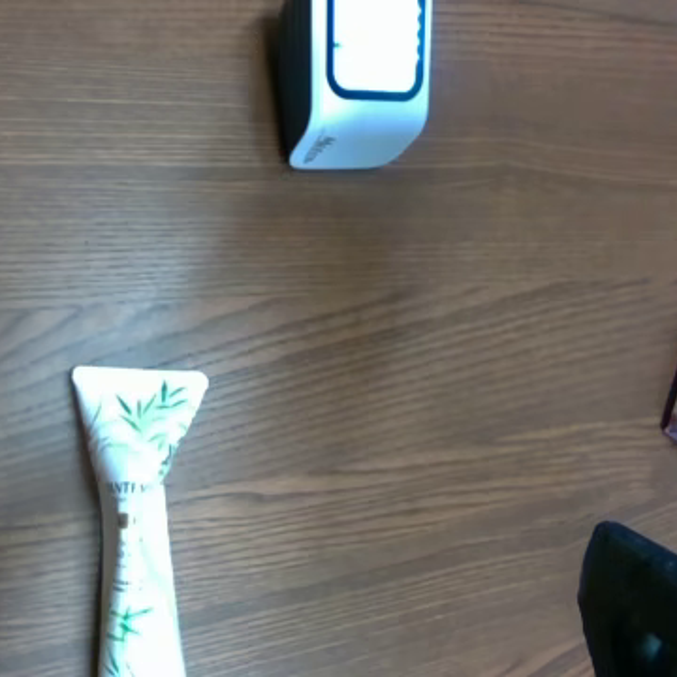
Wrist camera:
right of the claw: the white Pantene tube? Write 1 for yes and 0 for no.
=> 0
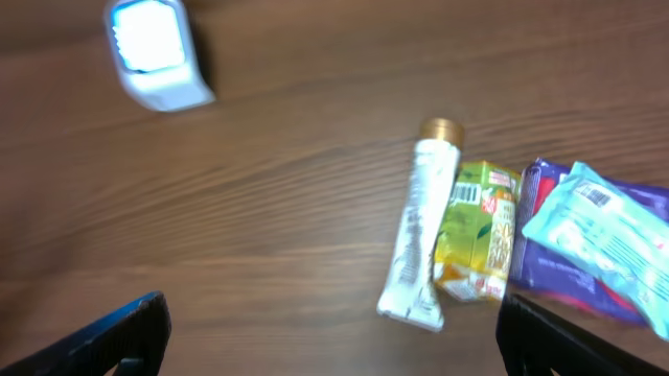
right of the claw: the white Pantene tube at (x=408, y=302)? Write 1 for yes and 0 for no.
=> 1
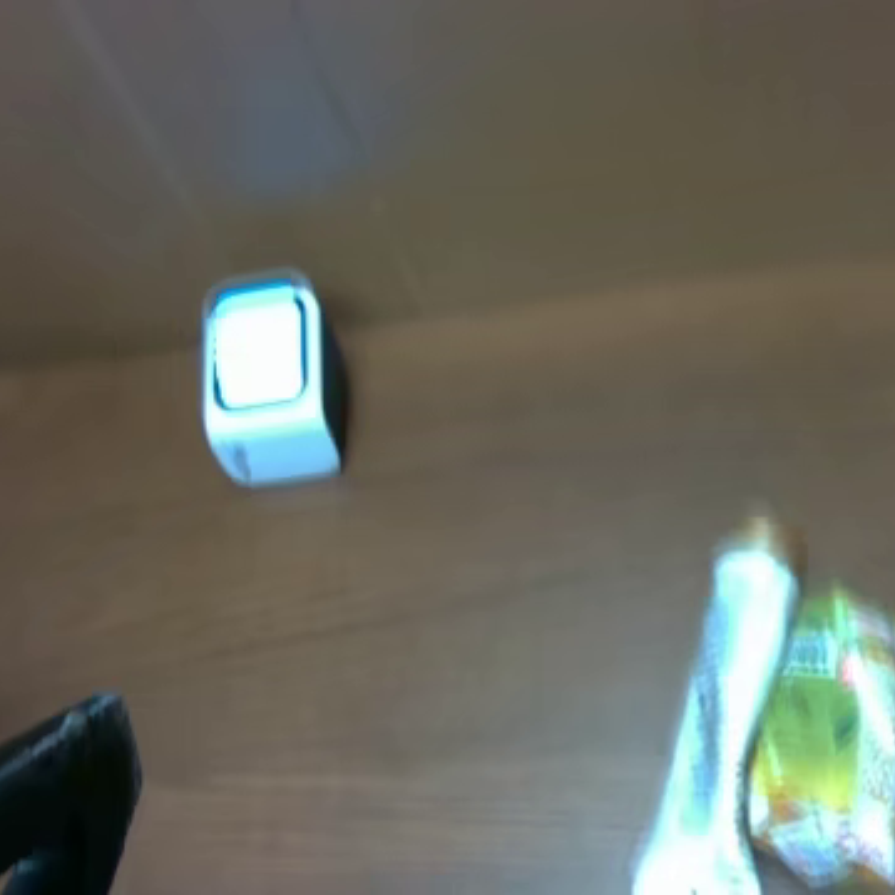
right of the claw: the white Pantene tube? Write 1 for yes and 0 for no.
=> 1
